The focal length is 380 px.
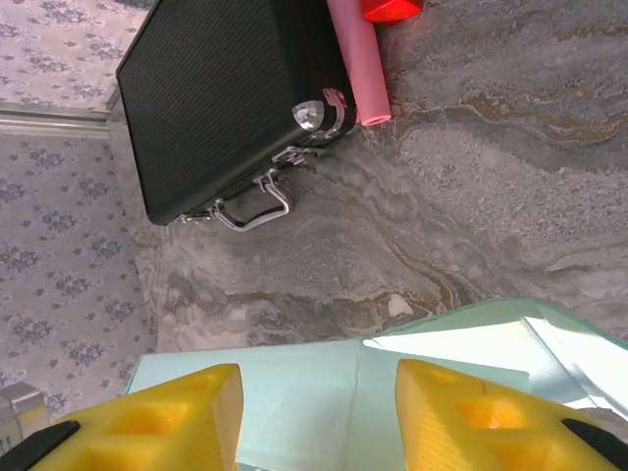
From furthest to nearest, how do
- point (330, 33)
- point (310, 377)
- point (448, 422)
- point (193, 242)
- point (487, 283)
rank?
point (193, 242)
point (330, 33)
point (487, 283)
point (310, 377)
point (448, 422)

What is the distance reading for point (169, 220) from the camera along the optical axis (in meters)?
0.436

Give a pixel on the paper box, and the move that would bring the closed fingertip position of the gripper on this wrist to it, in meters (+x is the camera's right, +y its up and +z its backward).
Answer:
(314,393), offset (-0.001, -0.022, -0.046)

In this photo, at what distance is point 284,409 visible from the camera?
14.2cm

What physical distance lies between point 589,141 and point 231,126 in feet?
0.801

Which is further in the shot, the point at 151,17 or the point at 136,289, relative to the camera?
the point at 136,289

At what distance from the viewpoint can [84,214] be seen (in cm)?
68.8

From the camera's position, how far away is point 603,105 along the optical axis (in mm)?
193

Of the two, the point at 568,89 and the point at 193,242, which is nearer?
the point at 568,89

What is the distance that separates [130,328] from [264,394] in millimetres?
633

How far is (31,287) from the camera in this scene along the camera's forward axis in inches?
23.98

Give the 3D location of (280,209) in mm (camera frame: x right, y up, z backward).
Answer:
(-34, 25, -368)

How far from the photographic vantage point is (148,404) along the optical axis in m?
0.071

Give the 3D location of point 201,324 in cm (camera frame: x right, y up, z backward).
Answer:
(-15.8, -12.3, -53.2)

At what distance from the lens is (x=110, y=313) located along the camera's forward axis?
2.213ft

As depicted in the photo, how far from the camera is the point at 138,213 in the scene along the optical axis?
64.2cm

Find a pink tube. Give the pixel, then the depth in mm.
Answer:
(358, 59), 264 mm

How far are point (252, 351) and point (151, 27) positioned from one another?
371 millimetres

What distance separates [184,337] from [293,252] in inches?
11.78
